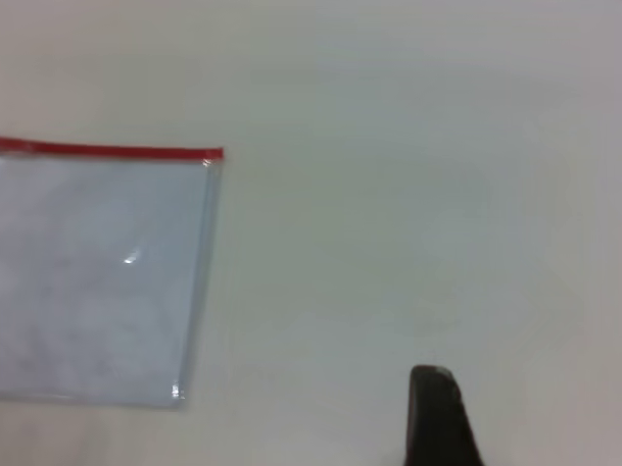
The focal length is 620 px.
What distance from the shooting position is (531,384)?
502 mm

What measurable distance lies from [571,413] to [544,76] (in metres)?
0.32

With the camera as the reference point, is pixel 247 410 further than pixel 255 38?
No

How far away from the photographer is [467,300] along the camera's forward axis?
1.739 feet

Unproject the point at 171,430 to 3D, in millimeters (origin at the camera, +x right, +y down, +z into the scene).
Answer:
(-111, 158, 496)

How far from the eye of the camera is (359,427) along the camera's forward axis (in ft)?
1.62

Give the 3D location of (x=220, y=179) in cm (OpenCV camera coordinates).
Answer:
(-8.5, -5.0, 58.2)

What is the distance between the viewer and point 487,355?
20.15 inches

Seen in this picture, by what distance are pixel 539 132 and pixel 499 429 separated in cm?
27.8

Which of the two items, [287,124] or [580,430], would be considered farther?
[287,124]

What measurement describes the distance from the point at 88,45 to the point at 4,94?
9.6cm

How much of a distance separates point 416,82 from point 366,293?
0.734 ft

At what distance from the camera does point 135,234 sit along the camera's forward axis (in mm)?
563

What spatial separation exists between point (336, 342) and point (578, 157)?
28.3 centimetres

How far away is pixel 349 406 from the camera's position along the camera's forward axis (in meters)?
0.50

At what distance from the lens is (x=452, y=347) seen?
0.52m

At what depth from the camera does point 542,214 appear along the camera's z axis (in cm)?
55.8

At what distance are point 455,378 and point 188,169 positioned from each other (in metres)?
0.30

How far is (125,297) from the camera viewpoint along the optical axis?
0.54 meters

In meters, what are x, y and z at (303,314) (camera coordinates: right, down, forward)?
(-0.006, 0.070, 0.530)
